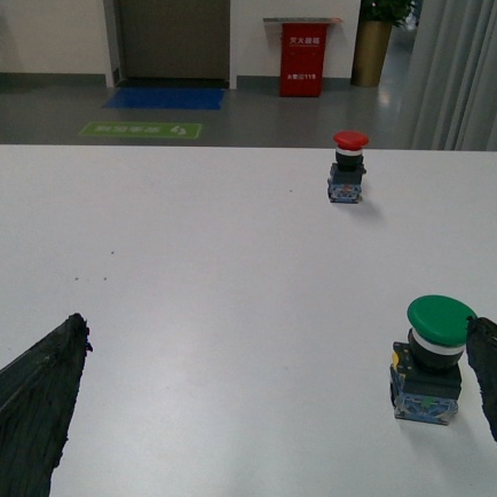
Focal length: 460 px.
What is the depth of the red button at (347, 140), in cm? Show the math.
Physical size: about 3.5 cm
Opposite edges: (334, 140), (368, 140)
Size in pixels = 368 - 334 = 34 px
Depth = focal length * physical size / size in pixels = 460 * 3.5 / 34 = 47.4 cm
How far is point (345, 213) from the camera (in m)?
0.497
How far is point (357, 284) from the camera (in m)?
0.394
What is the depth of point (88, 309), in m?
0.365
